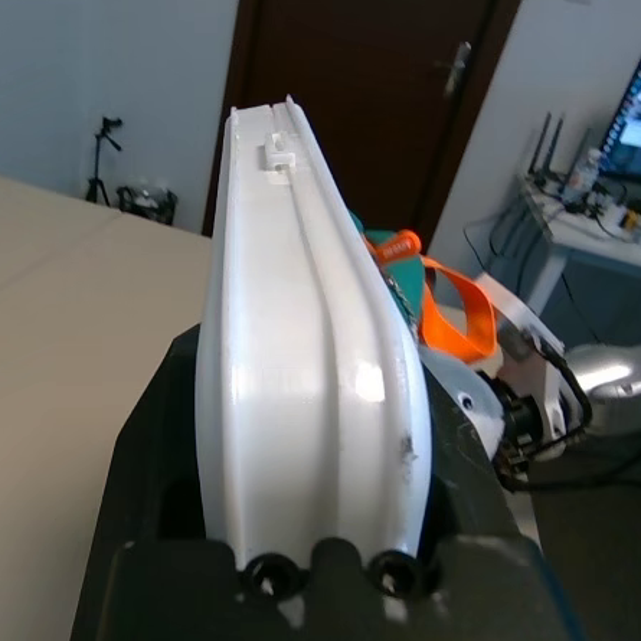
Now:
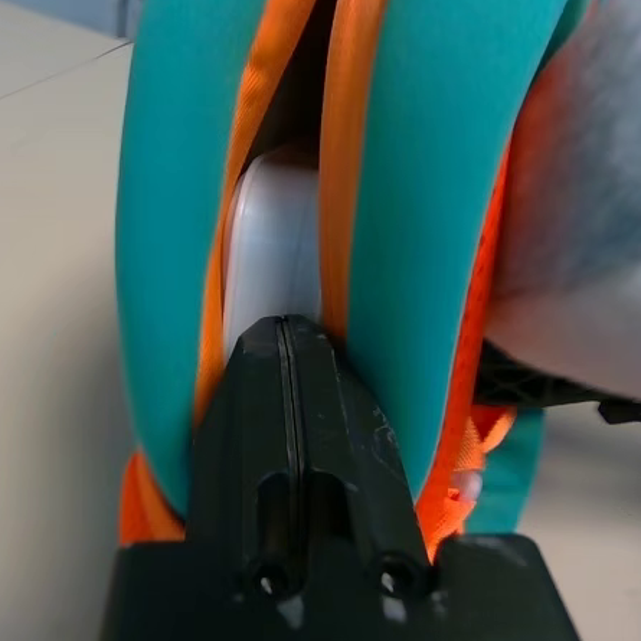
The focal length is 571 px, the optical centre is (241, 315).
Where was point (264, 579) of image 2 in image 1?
on the gripper
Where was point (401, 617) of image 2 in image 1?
on the gripper
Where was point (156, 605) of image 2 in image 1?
on the gripper
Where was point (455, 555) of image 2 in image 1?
on the gripper
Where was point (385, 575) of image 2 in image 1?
on the gripper
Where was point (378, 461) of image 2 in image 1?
on the gripper
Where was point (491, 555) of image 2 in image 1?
on the gripper
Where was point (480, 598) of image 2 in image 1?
on the gripper
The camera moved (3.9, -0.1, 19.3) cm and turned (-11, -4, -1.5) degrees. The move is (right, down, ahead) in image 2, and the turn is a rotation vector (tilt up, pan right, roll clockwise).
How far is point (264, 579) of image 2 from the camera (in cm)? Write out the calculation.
In image 1: it moves with the camera, so can't triangulate
Depth by eye ≈ 6.2 cm
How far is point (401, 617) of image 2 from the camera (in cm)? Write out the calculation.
In image 1: it moves with the camera, so can't triangulate
Depth by eye ≈ 5.6 cm
